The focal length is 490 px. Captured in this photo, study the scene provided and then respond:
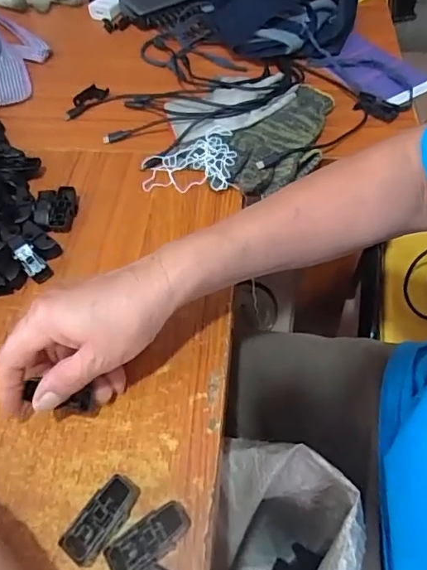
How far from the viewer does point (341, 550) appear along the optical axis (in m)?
0.358

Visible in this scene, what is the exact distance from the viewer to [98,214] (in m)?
0.489

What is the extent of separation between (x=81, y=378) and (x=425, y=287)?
62.0 cm

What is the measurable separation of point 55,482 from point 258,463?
15.7 centimetres

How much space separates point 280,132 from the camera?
0.521m

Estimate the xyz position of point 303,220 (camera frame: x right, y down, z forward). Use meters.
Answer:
(0.066, -0.047, 0.350)

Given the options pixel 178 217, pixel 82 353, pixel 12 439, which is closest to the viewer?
pixel 82 353

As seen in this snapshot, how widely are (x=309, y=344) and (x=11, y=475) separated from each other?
0.298 m

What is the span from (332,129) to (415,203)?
0.700ft

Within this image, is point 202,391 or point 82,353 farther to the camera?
point 202,391

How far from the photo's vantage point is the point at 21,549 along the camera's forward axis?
34.0 centimetres

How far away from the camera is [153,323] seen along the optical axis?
32.7 centimetres

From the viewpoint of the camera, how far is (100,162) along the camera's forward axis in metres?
0.538

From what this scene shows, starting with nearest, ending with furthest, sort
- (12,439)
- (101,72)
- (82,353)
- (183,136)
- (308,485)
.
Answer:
(82,353)
(12,439)
(308,485)
(183,136)
(101,72)

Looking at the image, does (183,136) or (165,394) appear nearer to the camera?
(165,394)

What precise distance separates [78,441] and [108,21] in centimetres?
60.3

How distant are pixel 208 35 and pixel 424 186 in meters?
0.442

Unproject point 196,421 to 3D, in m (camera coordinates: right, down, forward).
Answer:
(-0.012, 0.098, 0.377)

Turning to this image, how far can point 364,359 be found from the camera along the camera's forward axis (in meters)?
0.498

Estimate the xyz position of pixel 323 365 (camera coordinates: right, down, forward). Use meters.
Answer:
(0.111, 0.079, 0.500)

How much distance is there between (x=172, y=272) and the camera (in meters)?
0.326

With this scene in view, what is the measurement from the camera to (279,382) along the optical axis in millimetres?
492

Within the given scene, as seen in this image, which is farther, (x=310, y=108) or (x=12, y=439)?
(x=310, y=108)
